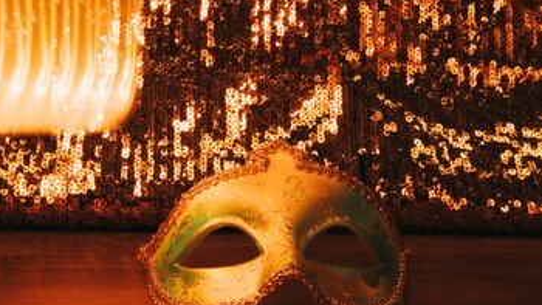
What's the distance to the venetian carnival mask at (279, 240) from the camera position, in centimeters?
93.8 centimeters
